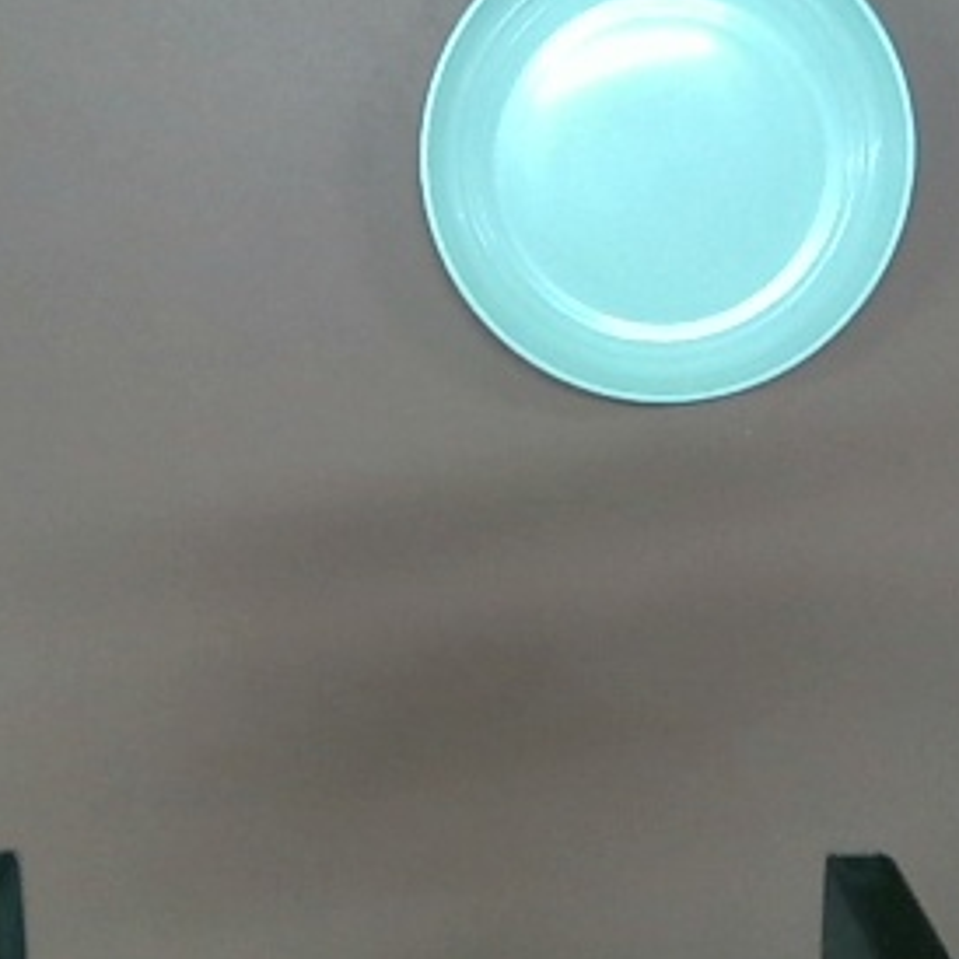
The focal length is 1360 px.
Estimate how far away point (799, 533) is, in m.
0.59
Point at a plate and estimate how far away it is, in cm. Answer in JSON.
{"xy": [666, 117], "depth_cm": 55.9}
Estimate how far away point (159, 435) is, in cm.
58.1
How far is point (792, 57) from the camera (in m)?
0.55
